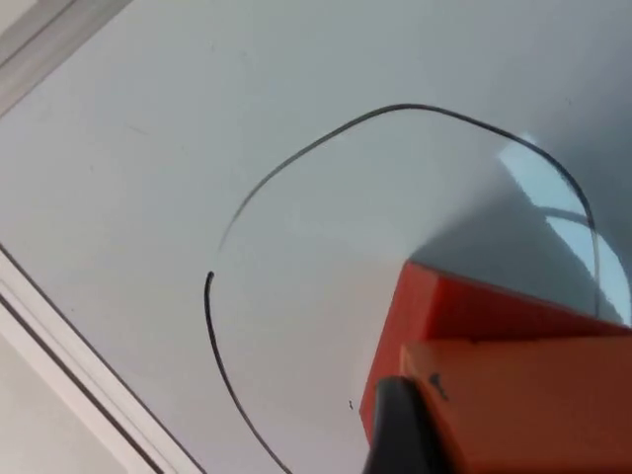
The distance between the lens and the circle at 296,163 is 19.2 centimeters.
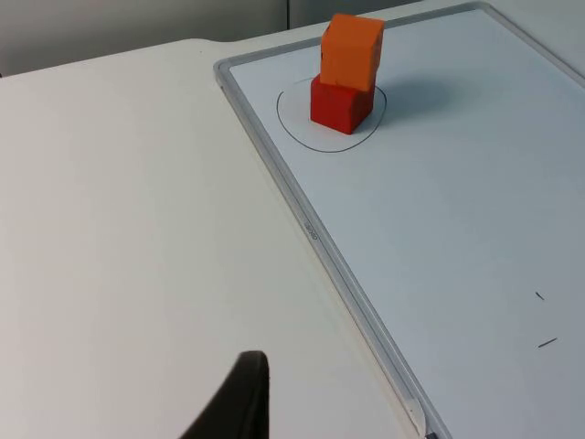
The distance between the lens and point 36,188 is 55.4 centimeters.
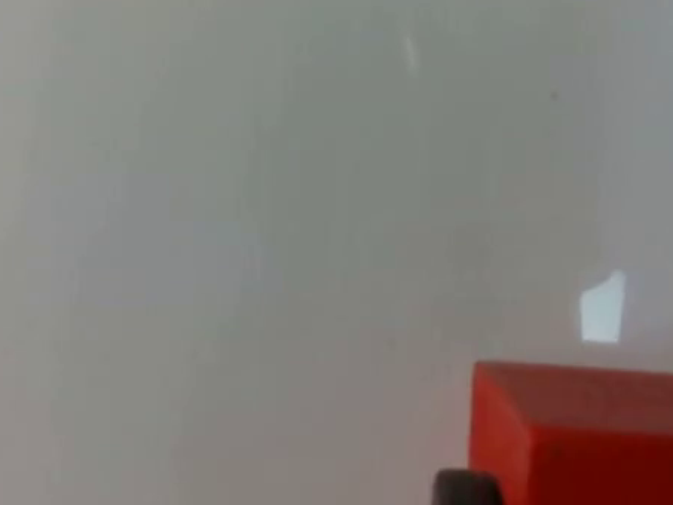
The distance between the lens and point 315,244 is 14.8 centimeters.
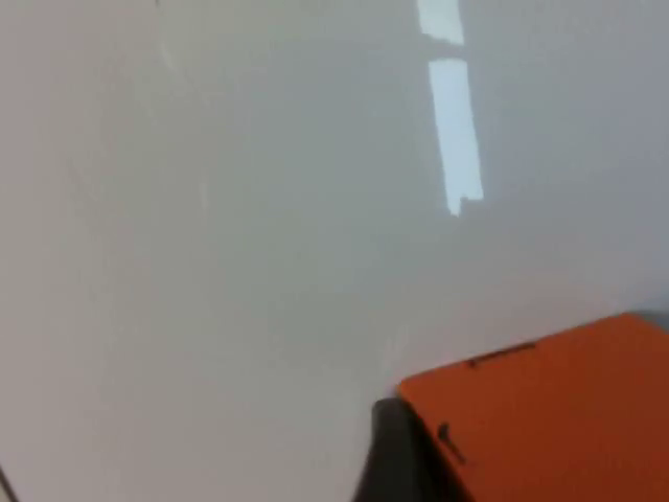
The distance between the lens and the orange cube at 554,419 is 10.6 centimeters.
